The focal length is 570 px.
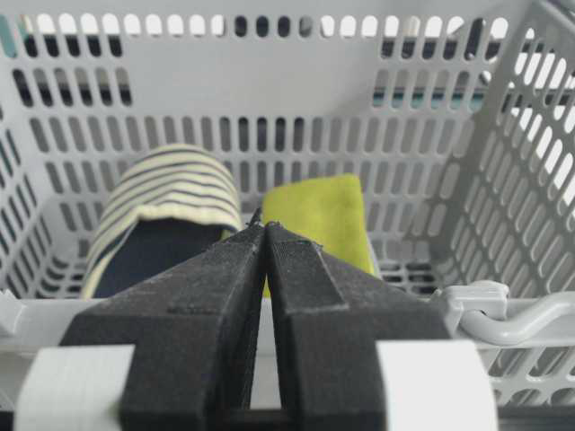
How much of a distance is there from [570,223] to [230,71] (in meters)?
0.249

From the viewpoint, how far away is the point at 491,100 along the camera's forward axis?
434 millimetres

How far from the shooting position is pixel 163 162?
43.1cm

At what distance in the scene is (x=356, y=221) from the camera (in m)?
0.423

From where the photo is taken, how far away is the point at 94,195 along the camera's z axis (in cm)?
48.8

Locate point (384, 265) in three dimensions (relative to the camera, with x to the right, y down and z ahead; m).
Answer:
(0.099, 0.050, 0.532)

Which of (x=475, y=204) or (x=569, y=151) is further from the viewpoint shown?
(x=475, y=204)

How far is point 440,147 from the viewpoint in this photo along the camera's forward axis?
483 mm

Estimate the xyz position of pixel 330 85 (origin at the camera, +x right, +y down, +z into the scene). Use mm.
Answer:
(40, -94, 427)

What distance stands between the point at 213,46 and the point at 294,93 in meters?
0.070

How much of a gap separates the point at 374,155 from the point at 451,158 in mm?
68

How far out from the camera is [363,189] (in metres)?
0.502

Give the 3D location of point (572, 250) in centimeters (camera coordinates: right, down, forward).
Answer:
(17.5, 2.3, 33.7)

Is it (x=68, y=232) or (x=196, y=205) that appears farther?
(x=68, y=232)

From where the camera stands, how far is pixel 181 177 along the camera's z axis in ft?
1.362

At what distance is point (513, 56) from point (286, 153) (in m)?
0.182

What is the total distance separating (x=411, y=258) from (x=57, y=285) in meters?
0.321

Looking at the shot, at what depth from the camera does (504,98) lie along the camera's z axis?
0.420 meters

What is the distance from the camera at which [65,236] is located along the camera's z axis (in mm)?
510

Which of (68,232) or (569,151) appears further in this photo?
(68,232)

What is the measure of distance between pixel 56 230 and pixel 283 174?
0.675 ft
